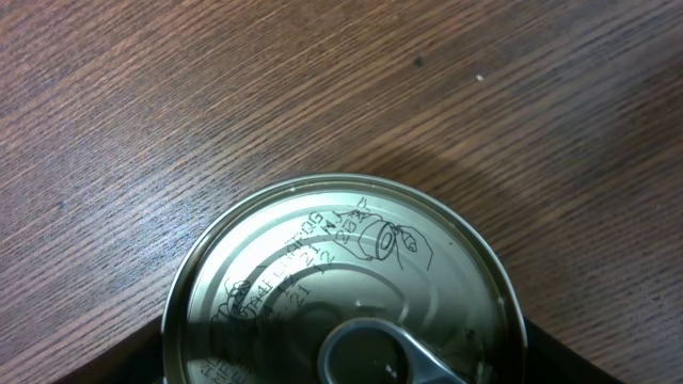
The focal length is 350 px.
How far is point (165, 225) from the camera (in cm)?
10.7
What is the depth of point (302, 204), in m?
0.076
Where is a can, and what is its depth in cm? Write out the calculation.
Location: (337, 249)
Opposite edges: (175, 279), (507, 278)
Apparent size = √((507 - 175)² + (279 - 278)²) = 332 px
Actual size ≈ 7.2 cm
Depth = focal length × actual size / apparent size = 350 × 7.2 / 332 = 7.6 cm
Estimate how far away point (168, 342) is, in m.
0.074
